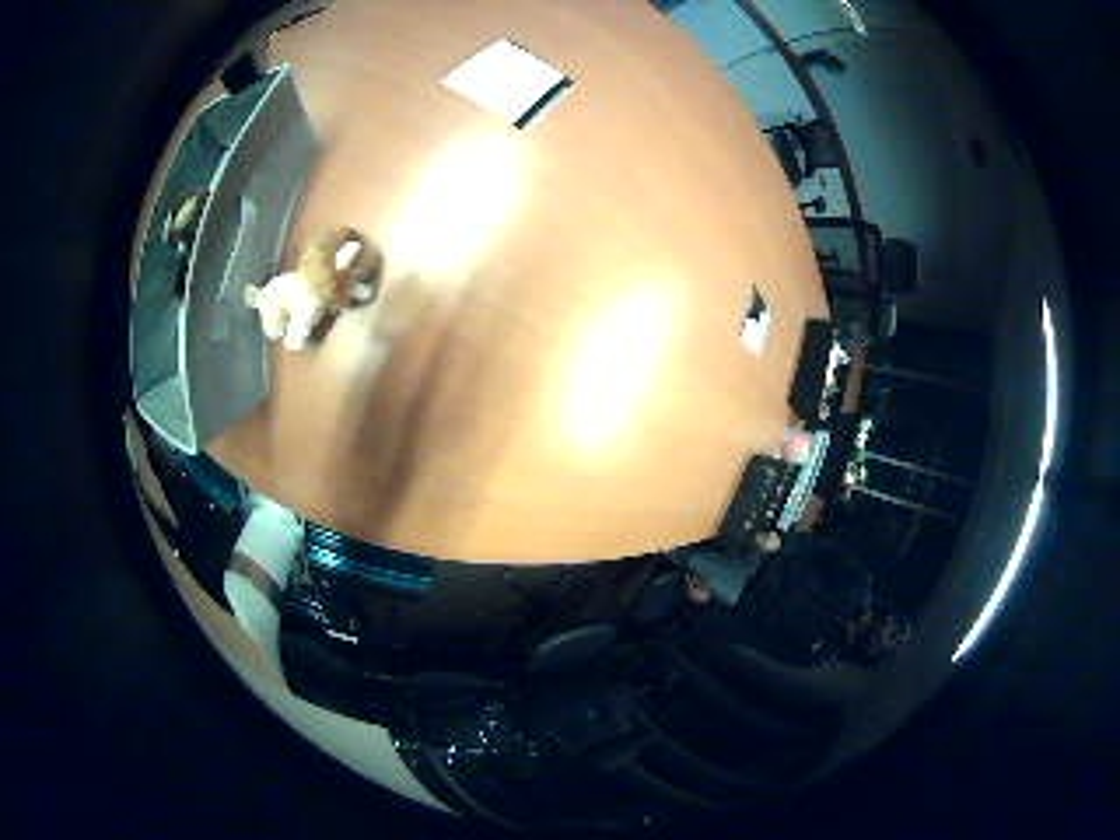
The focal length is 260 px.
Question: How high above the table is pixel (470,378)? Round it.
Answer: about 0 cm

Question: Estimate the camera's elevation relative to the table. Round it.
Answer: about 34 cm

